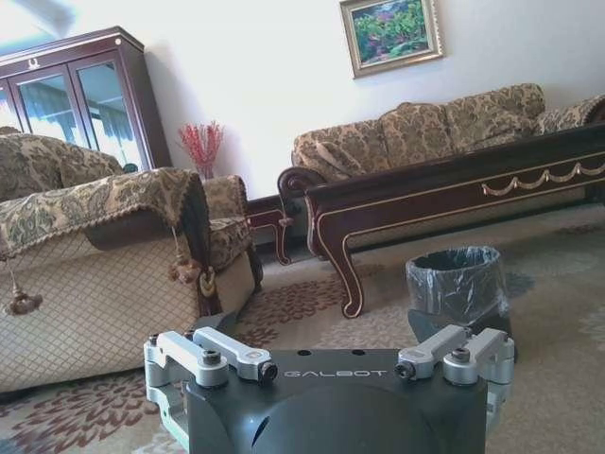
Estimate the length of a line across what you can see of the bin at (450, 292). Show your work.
True span ≈ 21.8 cm
Edge pixels: (410, 297), (507, 287)
Span in the image = √((507 - 410)² + (297 - 287)²) = 98 px
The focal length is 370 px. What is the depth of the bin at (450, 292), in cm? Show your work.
Depth = focal length · true span / span in the image = 370 · 21.8 / 98 = 82.3 cm
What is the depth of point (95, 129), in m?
3.06
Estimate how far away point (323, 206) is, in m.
1.35
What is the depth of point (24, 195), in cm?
129.3
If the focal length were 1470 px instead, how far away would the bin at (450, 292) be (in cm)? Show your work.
Depth = focal length · true span / span in the image = 1470 · 21.8 / 98 = 327.0 cm
